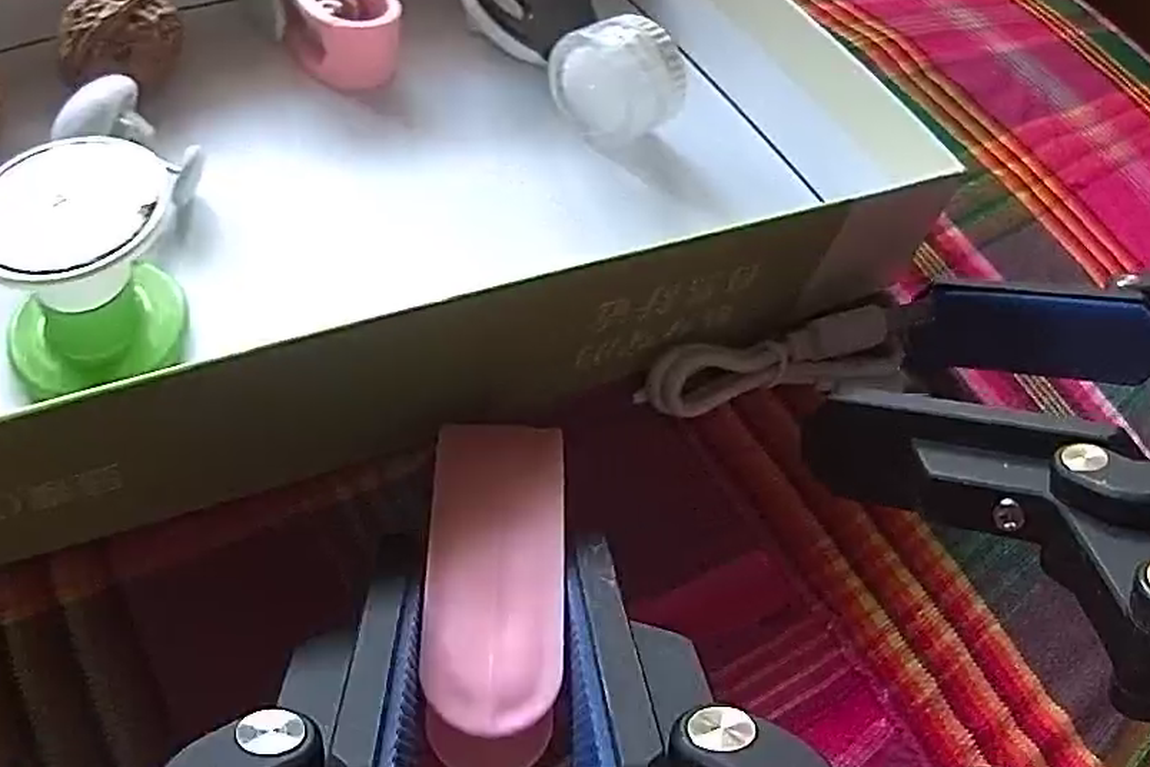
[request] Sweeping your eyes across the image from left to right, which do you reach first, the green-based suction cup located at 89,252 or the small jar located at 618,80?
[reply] the green-based suction cup
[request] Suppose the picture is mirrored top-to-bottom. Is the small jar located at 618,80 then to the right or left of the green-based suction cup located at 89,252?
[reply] right
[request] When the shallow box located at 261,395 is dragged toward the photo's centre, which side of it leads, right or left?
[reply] right
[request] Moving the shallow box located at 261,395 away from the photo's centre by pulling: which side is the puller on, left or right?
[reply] left
